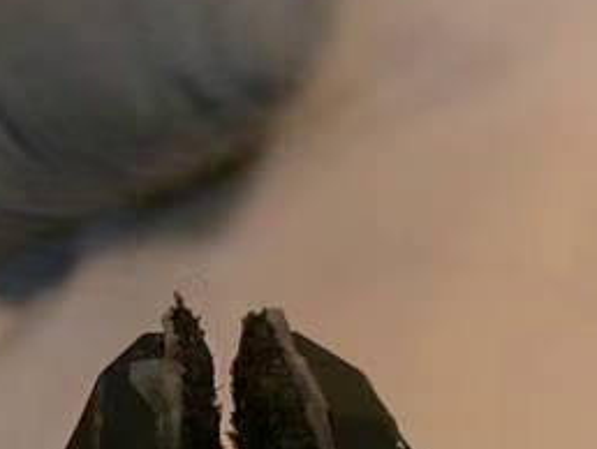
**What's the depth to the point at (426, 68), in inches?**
10.5 in

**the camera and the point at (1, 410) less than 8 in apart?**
no

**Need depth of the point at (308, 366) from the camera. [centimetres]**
9.1 cm

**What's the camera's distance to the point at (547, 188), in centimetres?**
25.0 cm

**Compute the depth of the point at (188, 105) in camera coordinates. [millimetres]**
242 mm

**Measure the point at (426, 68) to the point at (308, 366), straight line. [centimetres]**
18.6 cm

